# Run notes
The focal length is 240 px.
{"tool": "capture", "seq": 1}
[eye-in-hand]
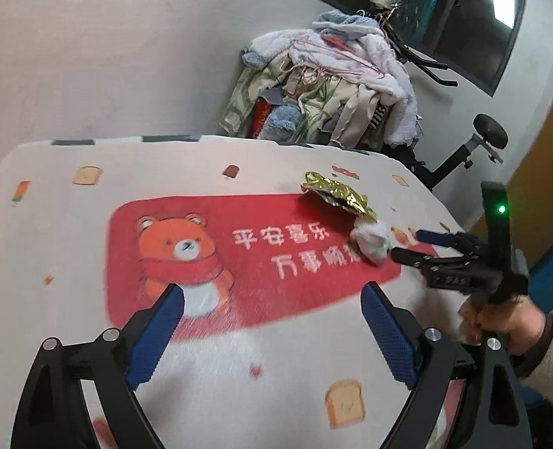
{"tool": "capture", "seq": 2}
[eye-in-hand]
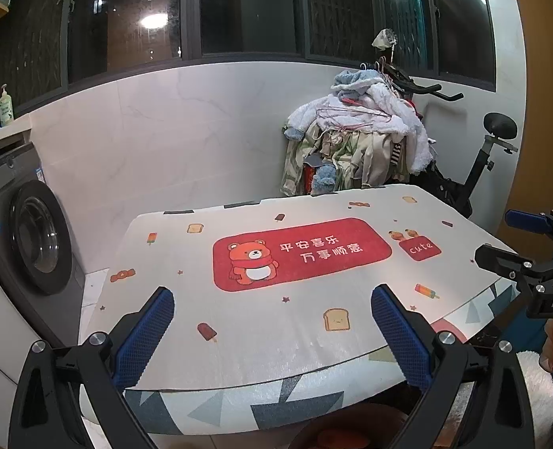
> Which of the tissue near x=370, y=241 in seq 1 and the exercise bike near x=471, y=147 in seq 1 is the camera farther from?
The exercise bike.
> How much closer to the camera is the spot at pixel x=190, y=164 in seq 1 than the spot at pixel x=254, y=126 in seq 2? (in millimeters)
913 millimetres.
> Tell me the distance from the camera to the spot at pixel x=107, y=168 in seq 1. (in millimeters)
286 millimetres.
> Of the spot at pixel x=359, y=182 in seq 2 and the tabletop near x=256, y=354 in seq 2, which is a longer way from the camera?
The spot at pixel x=359, y=182 in seq 2.
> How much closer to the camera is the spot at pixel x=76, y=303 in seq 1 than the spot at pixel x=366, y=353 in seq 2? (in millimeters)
141 millimetres.
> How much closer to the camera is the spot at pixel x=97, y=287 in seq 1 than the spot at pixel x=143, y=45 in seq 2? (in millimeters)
714 millimetres.
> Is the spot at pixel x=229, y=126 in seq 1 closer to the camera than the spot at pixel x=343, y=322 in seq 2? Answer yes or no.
No.
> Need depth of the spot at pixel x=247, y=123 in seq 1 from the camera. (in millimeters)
1001 millimetres.
